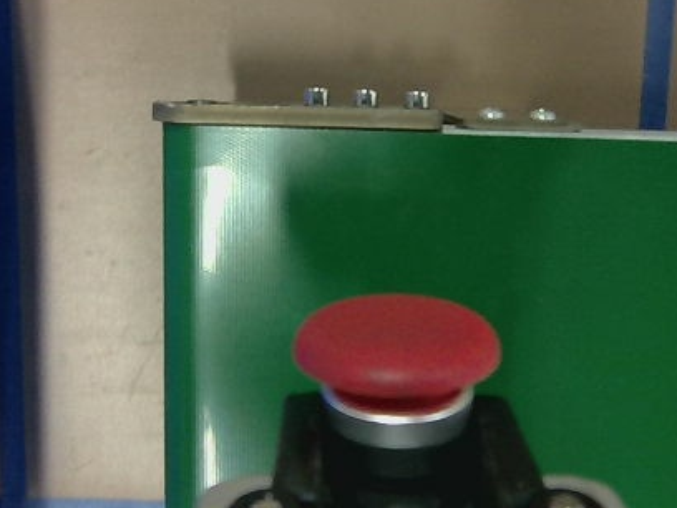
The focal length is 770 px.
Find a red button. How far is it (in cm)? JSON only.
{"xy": [394, 352], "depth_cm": 14.7}
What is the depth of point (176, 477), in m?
0.231
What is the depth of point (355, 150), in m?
0.216
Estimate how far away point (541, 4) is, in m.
0.278
